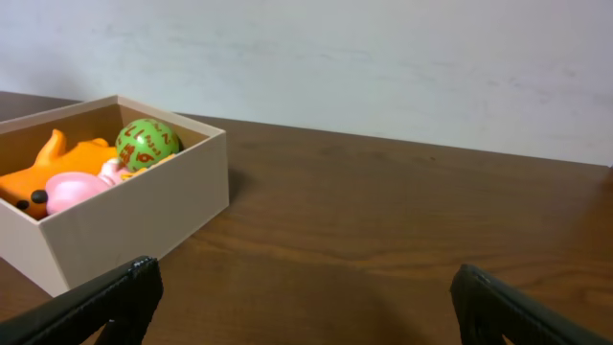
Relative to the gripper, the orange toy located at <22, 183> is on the left.
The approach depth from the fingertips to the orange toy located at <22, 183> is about 188 millimetres.
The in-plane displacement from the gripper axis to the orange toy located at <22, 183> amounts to 269 millimetres to the left and 61 millimetres down.
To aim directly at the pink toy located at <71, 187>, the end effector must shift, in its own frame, down.
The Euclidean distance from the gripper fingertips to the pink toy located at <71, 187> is 287 millimetres.
